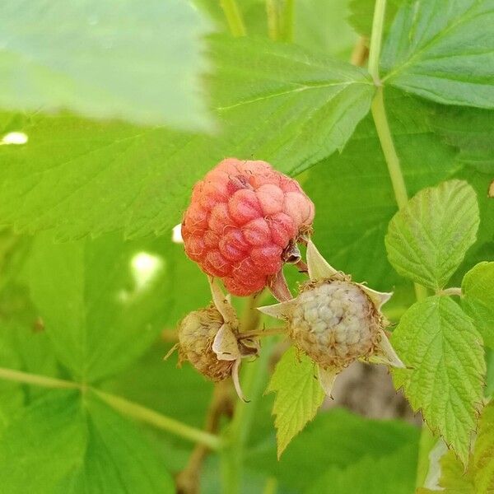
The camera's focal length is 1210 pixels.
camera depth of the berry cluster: 16.0 centimeters
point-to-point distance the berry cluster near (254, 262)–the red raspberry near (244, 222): 0.6 centimeters
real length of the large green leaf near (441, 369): 2.3 centimeters
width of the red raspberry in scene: 1.6 centimeters
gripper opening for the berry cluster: 3.1 centimeters
